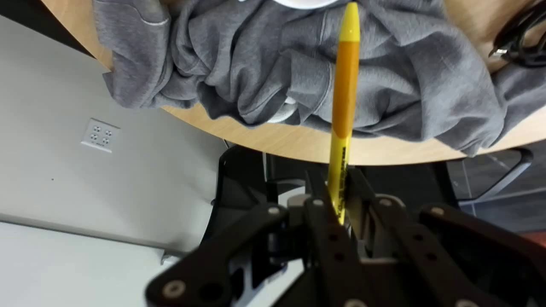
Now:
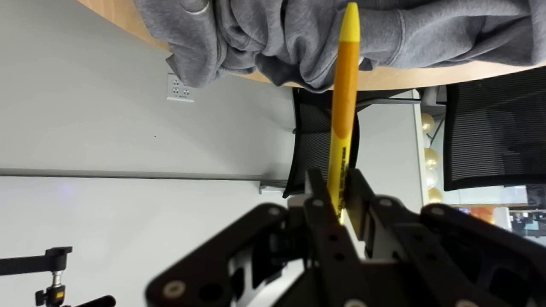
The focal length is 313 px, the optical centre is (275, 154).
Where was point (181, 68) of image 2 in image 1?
[118, 83]
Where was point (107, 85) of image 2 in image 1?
[13, 112]
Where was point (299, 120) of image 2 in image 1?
[219, 193]
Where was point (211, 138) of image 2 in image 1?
[121, 193]
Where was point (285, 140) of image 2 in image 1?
[201, 211]
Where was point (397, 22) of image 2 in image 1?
[326, 69]
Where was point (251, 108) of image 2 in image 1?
[173, 172]
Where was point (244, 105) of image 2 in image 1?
[165, 167]
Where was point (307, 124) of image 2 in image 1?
[227, 198]
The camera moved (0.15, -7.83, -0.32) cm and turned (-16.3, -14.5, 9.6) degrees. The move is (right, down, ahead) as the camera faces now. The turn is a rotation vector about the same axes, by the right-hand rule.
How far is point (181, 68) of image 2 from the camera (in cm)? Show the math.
In image 1: (118, 83)
Lens distortion: small
Corrected for the turn = (118, 83) rotated by (16.3, 14.5, -9.6) degrees = (181, 15)
Shift in y = 15 - 68 = -53 px
Pixels from centre = 15 - 154 = -139 px
Depth = (focal length * move down - pixels from centre * move ahead) / shift = (313 * (-7.83) - (-139) * (-0.32)) / (-53) = (-2450.79 - 44.48) / (-53) = -2495.27 / (-53) = 47.1 cm
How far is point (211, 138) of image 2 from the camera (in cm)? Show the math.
In image 1: (121, 193)
Lens distortion: small
Corrected for the turn = (121, 193) rotated by (16.3, 14.5, -9.6) degrees = (211, 121)
Shift in y = 121 - 138 = -17 px
Pixels from centre = 121 - 154 = -33 px
Depth = (focal length * move down - pixels from centre * move ahead) / shift = (313 * (-7.83) - (-33) * (-0.32)) / (-17) = (-2450.79 - 10.56) / (-17) = -2461.35 / (-17) = 144.8 cm
